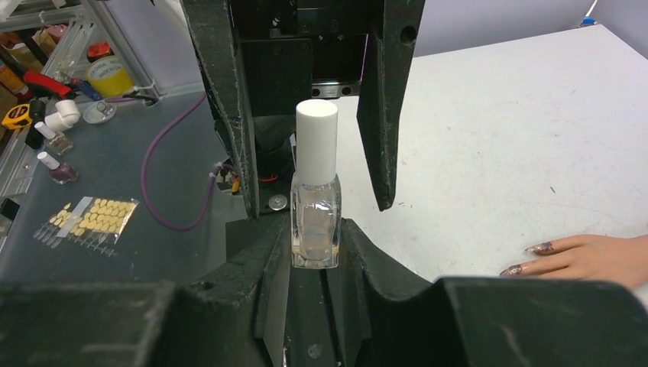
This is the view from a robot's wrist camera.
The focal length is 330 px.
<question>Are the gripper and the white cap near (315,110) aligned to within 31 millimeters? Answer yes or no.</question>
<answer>no</answer>
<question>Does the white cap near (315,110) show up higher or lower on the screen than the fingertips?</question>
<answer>higher</answer>
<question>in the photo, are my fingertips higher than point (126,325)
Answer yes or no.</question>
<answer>yes</answer>
